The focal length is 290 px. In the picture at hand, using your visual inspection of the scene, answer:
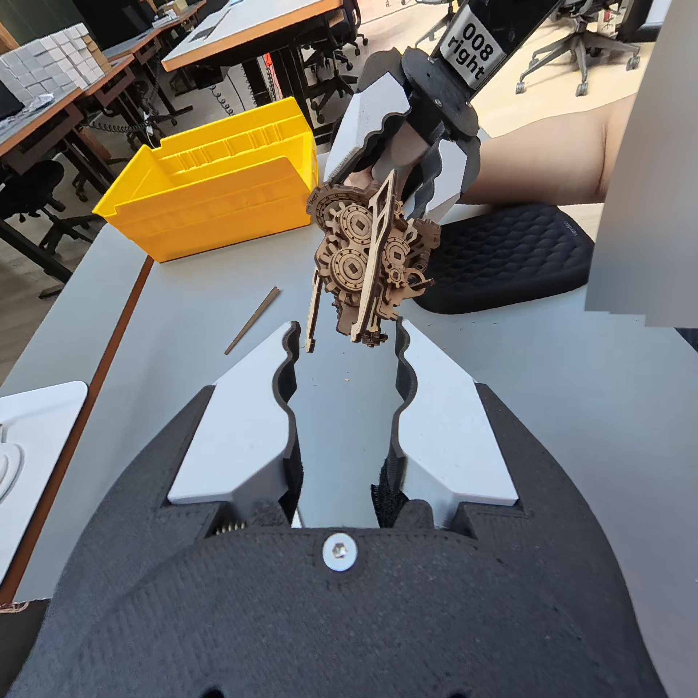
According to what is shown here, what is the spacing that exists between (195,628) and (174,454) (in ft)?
0.127

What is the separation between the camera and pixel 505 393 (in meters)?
0.242

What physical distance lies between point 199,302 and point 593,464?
446 mm

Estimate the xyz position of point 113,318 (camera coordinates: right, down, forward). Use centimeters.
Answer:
(-34.2, -4.4, 42.6)

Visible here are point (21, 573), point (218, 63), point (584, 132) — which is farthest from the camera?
point (218, 63)

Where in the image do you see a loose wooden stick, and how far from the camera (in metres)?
(252, 320), 0.353 metres

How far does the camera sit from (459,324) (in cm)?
28.9

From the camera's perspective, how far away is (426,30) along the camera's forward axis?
11.193 feet

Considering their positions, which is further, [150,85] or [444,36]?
[150,85]

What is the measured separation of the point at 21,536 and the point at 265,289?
333 millimetres

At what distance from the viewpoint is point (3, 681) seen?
179 millimetres

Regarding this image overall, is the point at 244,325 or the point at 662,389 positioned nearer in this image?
the point at 662,389

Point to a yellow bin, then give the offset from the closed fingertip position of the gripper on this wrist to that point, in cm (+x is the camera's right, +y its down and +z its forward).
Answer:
[211,196], offset (-18.1, -18.7, 23.4)

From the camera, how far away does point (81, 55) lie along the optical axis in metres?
2.188

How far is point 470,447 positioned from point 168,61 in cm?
177.5

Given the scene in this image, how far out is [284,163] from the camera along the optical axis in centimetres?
35.8

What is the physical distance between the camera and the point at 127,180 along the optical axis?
45.8 cm

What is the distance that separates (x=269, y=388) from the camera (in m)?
0.092

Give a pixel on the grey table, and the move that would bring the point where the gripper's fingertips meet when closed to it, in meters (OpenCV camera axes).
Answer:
(211, 287), offset (-0.193, -0.073, 0.260)

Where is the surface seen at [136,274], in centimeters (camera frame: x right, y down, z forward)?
(-34.7, -12.1, 47.8)
